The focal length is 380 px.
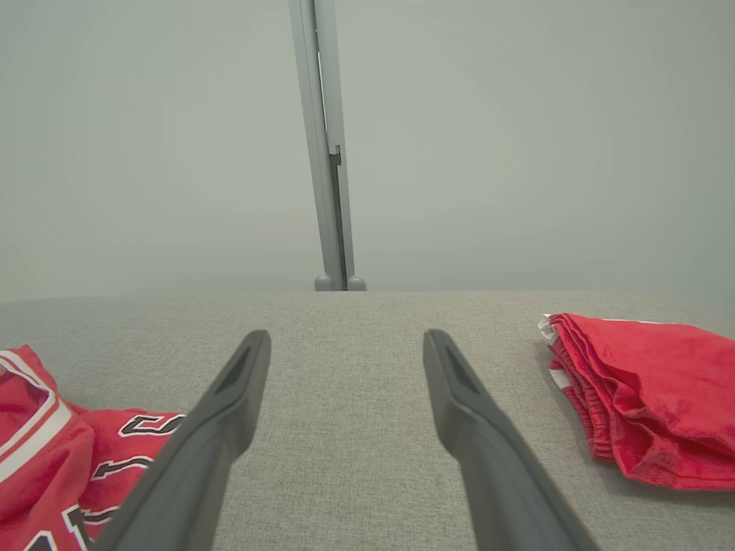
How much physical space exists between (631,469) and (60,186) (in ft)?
3.51

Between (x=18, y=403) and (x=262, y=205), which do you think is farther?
(x=262, y=205)

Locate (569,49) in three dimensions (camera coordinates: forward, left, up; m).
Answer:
(0.612, -0.304, 0.342)

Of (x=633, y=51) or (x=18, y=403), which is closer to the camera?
(x=18, y=403)

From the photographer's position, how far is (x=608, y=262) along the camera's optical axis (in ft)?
2.45

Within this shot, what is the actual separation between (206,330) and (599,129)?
0.68 m

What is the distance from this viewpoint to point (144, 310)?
0.48m

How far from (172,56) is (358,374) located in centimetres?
69.3

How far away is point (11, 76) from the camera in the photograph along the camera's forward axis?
70.9 centimetres

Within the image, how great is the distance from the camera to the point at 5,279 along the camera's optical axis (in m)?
0.93

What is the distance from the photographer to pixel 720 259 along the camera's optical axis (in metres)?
0.71

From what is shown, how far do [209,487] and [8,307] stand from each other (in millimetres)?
730

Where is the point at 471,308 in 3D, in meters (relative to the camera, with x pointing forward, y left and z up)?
(0.435, -0.115, -0.037)

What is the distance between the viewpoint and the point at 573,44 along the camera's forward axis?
2.000 ft

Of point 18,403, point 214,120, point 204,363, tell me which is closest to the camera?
point 18,403

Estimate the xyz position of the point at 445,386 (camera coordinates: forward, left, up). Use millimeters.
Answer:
(85, -17, -25)

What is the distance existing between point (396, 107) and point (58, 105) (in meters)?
0.68

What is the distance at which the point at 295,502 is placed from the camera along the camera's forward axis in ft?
0.72

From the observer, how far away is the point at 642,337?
11.69 inches

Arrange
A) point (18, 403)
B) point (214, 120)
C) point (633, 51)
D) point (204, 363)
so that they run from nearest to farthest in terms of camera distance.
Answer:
point (18, 403) → point (204, 363) → point (633, 51) → point (214, 120)

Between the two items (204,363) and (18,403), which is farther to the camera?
(204,363)

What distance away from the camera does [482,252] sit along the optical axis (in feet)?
2.52

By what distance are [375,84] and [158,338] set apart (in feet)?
1.75
